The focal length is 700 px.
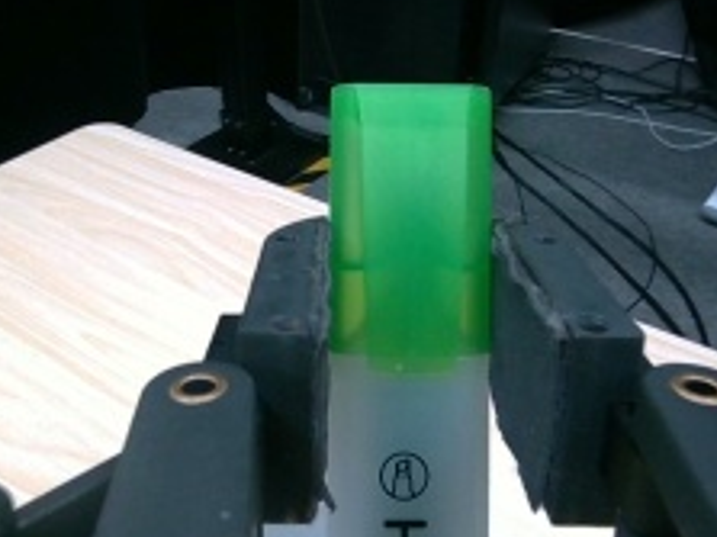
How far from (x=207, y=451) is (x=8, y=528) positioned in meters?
0.017

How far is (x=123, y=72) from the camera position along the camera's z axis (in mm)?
899

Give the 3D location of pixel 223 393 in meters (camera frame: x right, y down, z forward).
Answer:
(-0.013, 0.012, 0.070)

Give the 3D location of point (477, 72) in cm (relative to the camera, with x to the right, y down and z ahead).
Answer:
(31.3, -51.8, 182.2)

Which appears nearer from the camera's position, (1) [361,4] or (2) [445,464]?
(2) [445,464]

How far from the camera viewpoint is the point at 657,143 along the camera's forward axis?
73.60 inches

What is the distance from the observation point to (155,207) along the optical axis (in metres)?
0.480

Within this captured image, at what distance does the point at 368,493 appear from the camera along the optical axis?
3.62 inches

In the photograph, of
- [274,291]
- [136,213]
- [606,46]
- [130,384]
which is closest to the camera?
[274,291]

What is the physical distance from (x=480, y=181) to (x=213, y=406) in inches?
1.88

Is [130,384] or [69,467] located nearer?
[69,467]

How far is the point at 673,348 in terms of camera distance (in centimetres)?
37.9

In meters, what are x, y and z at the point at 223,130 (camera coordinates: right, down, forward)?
(-0.344, -0.352, 1.759)

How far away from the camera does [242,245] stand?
446 millimetres

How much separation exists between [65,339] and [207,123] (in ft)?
4.926

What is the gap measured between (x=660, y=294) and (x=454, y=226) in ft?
4.657

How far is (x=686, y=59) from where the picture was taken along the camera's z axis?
209.0 centimetres

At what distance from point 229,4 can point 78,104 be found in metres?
0.767

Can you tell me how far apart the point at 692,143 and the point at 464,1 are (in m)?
0.745

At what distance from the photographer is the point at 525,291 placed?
0.272 feet

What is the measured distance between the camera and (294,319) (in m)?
0.075

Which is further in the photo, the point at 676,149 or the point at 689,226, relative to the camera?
the point at 676,149

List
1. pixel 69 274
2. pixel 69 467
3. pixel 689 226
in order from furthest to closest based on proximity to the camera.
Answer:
pixel 689 226, pixel 69 274, pixel 69 467
